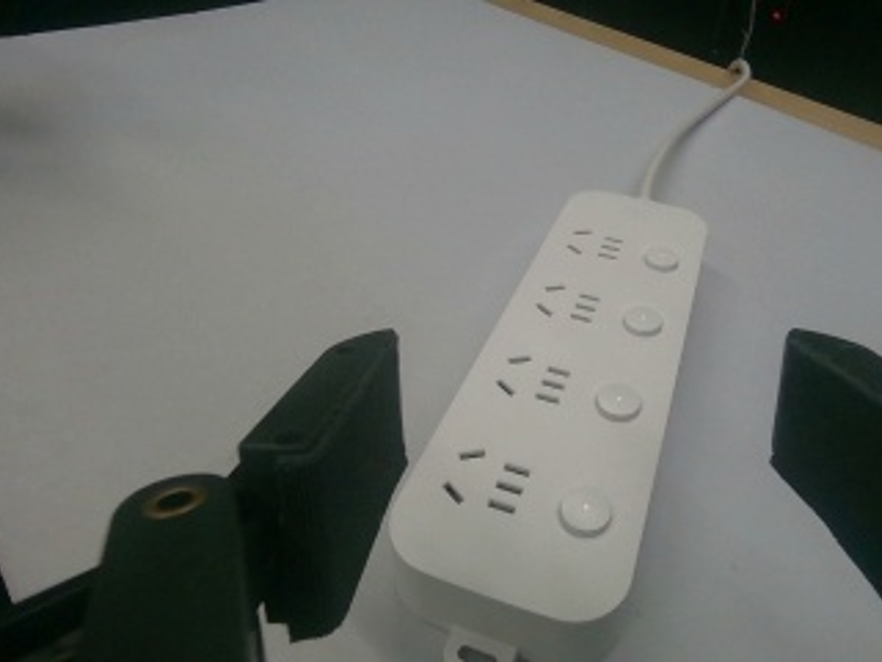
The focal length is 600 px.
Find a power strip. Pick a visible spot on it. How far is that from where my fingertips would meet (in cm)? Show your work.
Where the fingertips would meet: at (570, 365), depth ≈ 11.2 cm
Power strip: at (516, 519), depth ≈ 16.2 cm
Forward = object depth - fingertip depth = 16.2 - 11.2 = 5.0 cm
Right of the fingertips ≈ -1.0 cm
Down from the fingertips ≈ 4.5 cm
Straight-line distance = √(forward² + right² + down²) = √(5.0² + (-1.0)² + 4.5²) = 6.8 cm
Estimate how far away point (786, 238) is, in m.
0.328
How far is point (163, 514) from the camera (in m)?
0.062
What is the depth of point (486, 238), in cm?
31.2
